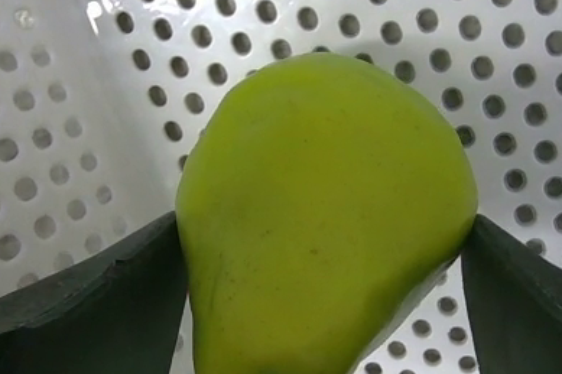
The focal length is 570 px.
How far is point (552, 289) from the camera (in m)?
0.09
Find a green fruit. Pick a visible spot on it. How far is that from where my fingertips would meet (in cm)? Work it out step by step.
Where the fingertips would meet: pixel (324, 227), depth ≈ 14.9 cm
Green fruit: pixel (328, 195), depth ≈ 11.5 cm
Ahead = object depth - fingertip depth = 11.5 - 14.9 = -3.4 cm
Right of the fingertips ≈ 0.2 cm
Down from the fingertips ≈ -1.1 cm
Total distance = √(ahead² + right² + down²) = √((-3.4)² + 0.2² + (-1.1)²) = 3.6 cm
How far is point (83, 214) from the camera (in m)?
0.17
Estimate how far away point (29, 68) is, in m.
0.16
